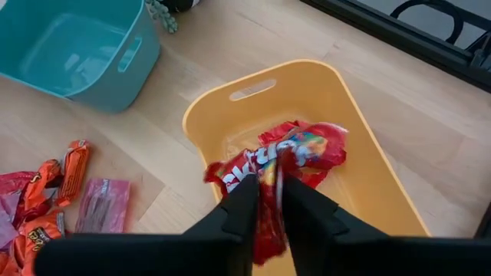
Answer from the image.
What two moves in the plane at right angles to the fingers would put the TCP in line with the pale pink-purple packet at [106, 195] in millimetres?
Roughly 169 millimeters left and 100 millimeters down.
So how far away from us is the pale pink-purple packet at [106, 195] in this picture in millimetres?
That's 277 millimeters.
